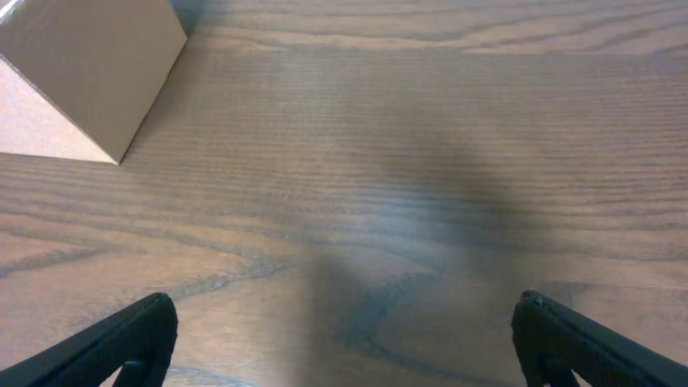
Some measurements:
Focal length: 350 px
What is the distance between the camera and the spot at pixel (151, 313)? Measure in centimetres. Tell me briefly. Maybe 8.4 cm.
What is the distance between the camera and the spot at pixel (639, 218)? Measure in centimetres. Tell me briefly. Maybe 19.6 cm.
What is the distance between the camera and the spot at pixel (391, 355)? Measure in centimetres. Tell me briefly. Maybe 16.9 cm.
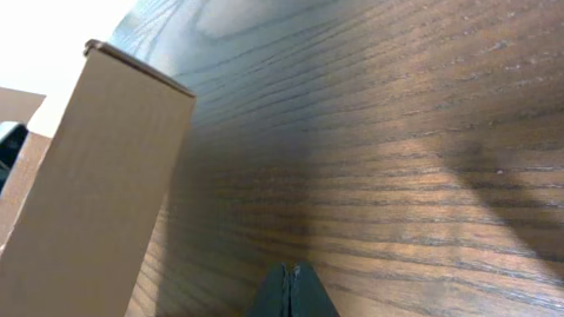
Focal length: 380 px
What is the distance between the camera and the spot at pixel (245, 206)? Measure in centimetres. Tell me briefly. Maybe 22.2 cm.
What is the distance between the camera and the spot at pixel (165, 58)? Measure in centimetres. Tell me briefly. Maybe 35.3 cm.
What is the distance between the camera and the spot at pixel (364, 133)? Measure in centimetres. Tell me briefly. Maybe 15.8 cm.
